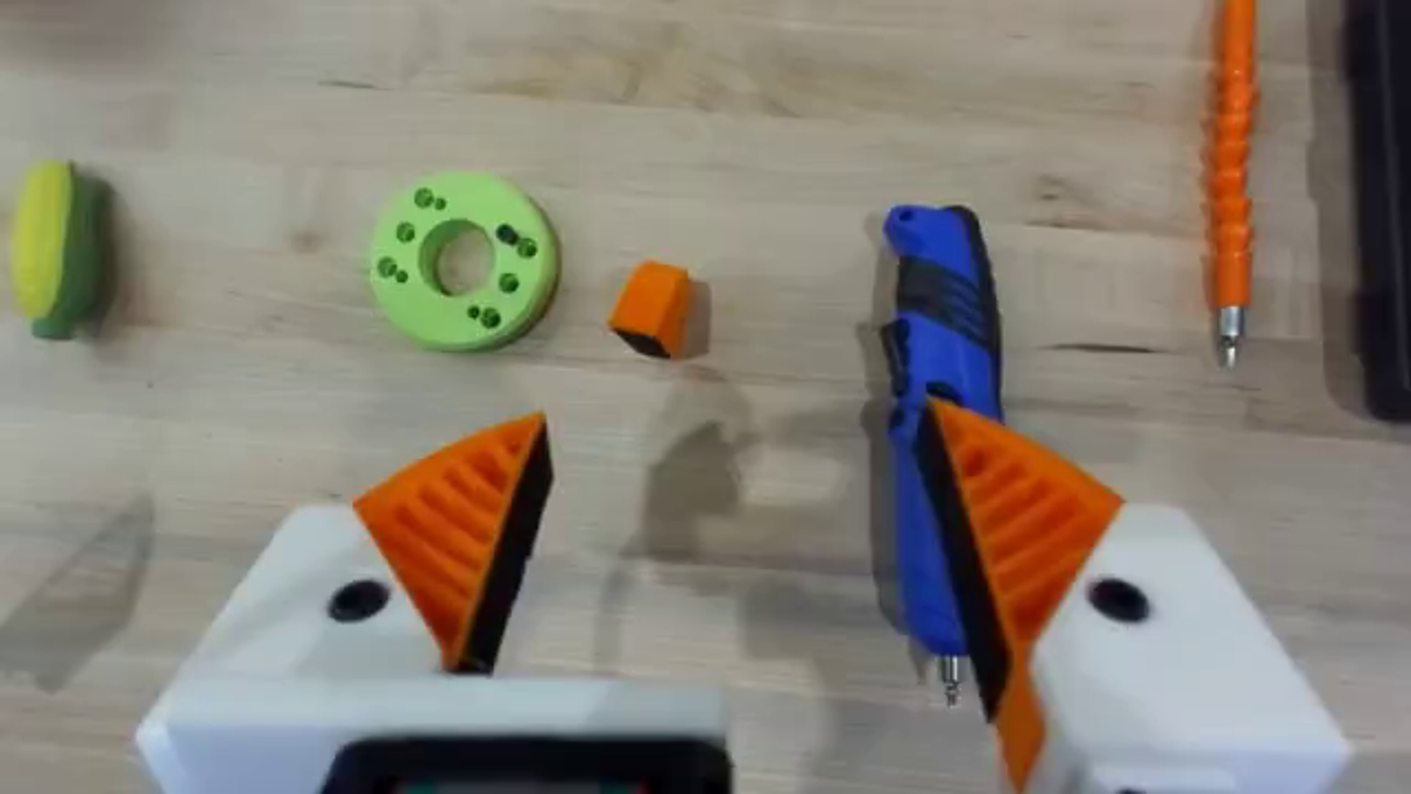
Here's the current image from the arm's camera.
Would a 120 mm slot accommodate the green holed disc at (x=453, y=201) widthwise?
yes
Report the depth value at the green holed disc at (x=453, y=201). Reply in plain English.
The camera is separated from the green holed disc at (x=453, y=201) by 39.4 cm.
